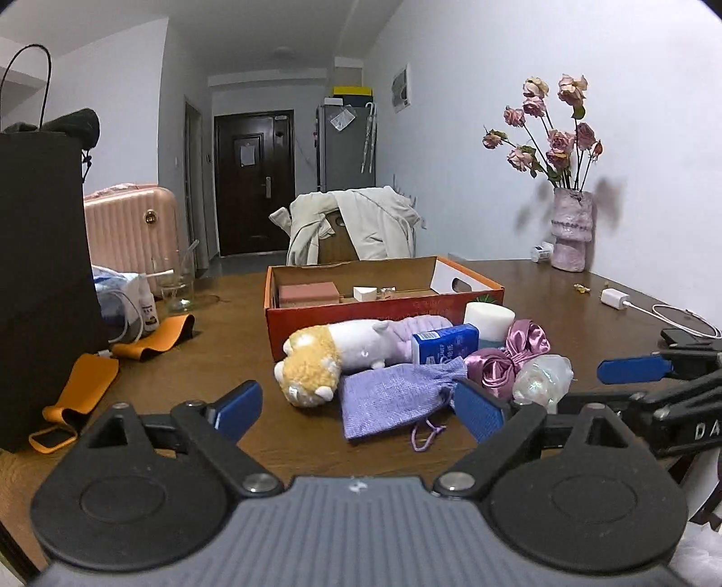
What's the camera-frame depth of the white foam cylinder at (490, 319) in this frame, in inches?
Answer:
Approx. 14.2 inches.
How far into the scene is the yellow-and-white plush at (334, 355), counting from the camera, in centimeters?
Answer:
Approx. 33.2 centimeters.
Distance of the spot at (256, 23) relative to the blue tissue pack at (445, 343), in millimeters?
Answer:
Approx. 3549 millimeters.
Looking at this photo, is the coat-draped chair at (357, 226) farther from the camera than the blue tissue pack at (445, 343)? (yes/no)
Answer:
Yes.
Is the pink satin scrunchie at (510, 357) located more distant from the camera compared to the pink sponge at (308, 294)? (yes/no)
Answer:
No.
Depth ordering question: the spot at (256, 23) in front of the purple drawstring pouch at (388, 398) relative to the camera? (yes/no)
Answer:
No.
